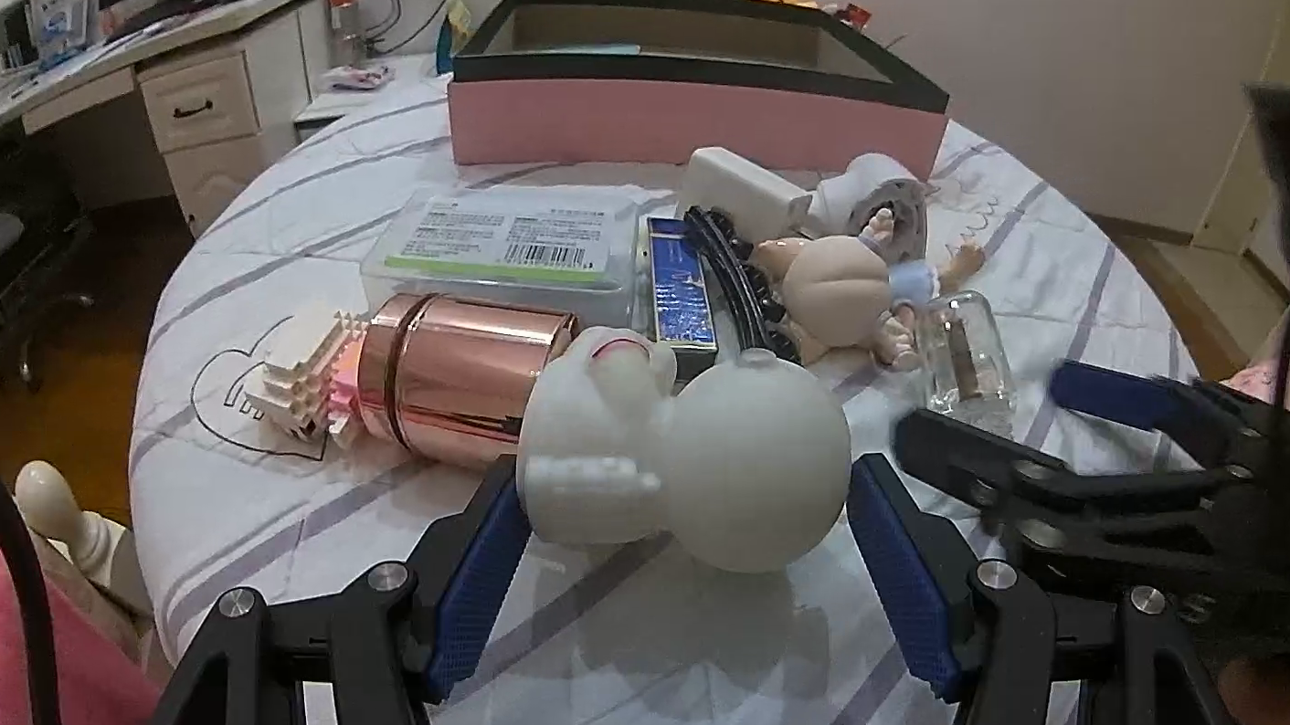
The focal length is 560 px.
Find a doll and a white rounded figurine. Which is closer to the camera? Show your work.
Doll: at (843, 294), depth ~ 18.0 cm
White rounded figurine: at (736, 463), depth ~ 9.8 cm
Compare the depths: 9.8 < 18.0
Closer: white rounded figurine
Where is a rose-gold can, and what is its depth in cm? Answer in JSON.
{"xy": [448, 372], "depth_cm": 12.5}
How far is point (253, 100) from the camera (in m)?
0.77
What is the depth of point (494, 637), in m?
0.11
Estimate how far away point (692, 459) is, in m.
0.10
